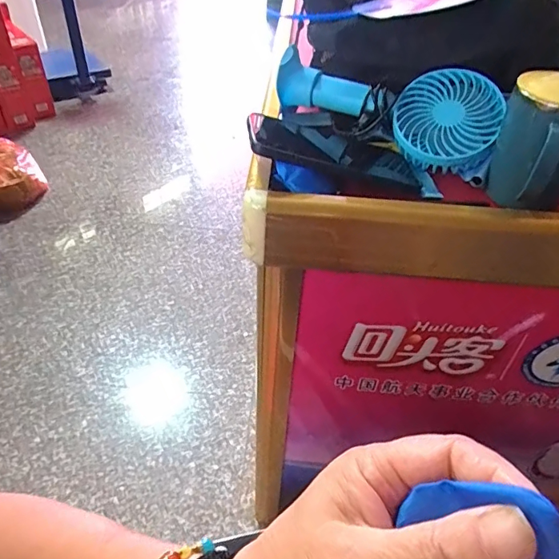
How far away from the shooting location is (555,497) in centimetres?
69.7

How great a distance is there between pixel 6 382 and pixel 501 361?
964 mm

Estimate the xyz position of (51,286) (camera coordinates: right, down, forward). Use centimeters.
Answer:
(-58.0, 1.7, 121.7)

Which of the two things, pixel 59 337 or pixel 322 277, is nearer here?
pixel 322 277

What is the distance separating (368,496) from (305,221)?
24.2cm

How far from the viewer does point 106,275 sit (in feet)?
4.148

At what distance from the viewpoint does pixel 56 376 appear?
40.97 inches

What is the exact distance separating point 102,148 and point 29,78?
1.158 ft

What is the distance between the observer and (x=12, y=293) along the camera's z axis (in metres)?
1.197

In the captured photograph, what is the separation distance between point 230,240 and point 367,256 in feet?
3.301

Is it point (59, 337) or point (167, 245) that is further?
point (167, 245)

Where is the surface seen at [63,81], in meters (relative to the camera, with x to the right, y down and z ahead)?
(-0.791, -0.726, 1.753)

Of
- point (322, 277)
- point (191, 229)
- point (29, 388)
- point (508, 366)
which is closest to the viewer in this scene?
point (322, 277)

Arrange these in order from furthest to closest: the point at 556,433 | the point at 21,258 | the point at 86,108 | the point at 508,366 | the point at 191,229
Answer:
the point at 86,108 → the point at 191,229 → the point at 21,258 → the point at 556,433 → the point at 508,366

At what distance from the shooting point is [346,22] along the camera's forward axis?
50.0cm

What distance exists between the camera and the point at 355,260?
416 millimetres

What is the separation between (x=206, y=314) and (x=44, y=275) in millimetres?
439

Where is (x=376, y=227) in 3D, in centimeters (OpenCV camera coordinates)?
(8.0, -4.2, 39.2)

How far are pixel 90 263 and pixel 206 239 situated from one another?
321mm

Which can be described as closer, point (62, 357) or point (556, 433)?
point (556, 433)

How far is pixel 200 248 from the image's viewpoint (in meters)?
1.369

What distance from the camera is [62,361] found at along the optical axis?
3.499ft

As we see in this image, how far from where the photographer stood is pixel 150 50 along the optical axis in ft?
7.119
